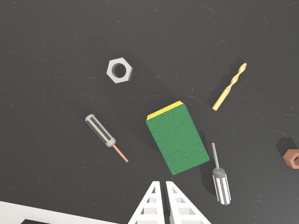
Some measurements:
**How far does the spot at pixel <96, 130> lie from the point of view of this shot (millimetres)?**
242 millimetres

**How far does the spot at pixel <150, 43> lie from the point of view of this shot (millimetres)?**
232 millimetres

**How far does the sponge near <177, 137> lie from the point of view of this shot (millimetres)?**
215 millimetres

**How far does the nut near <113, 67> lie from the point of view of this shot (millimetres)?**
229 millimetres

